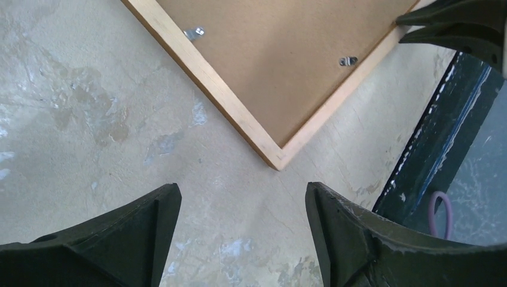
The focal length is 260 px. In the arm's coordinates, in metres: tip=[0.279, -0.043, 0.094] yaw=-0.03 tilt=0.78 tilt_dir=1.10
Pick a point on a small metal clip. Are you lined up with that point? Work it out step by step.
Small metal clip: pixel (194, 33)
Going straight down, the gripper lands at: (210, 161)
Gap right in the picture: about -0.012 m
Gap up in the picture: about 0.107 m
Picture right, in the arm's axes = (cos(yaw), sin(yaw)) = (cos(-0.03), sin(-0.03)) = (1.000, -0.030)
Picture up, in the arm's axes = (-sin(yaw), cos(yaw)) = (0.030, 1.000)
Move = gap right * picture right + gap up * picture up = -0.012 * (1.000, -0.030) + 0.107 * (0.030, 1.000) = (-0.009, 0.107) m
Goal = tip + move = (0.279, -0.043) + (-0.009, 0.107) = (0.270, 0.064) m
Distance to move = sqrt((-0.009)^2 + 0.107^2) = 0.107 m
Lined up (within 0.02 m)? 0.107 >= 0.02, so no
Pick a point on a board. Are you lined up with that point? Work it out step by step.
Board: pixel (261, 63)
Going straight down, the gripper lands at: (210, 161)
Gap right in the picture: about 0.044 m
Gap up in the picture: about 0.086 m
Picture right, in the arm's axes = (cos(yaw), sin(yaw)) = (cos(-0.03), sin(-0.03)) = (1.000, -0.030)
Picture up, in the arm's axes = (-sin(yaw), cos(yaw)) = (0.030, 1.000)
Move = gap right * picture right + gap up * picture up = 0.044 * (1.000, -0.030) + 0.086 * (0.030, 1.000) = (0.047, 0.085) m
Goal = tip + move = (0.279, -0.043) + (0.047, 0.085) = (0.326, 0.042) m
Distance to move = sqrt(0.047^2 + 0.085^2) = 0.097 m
Lined up (within 0.02 m)? 0.097 >= 0.02, so no
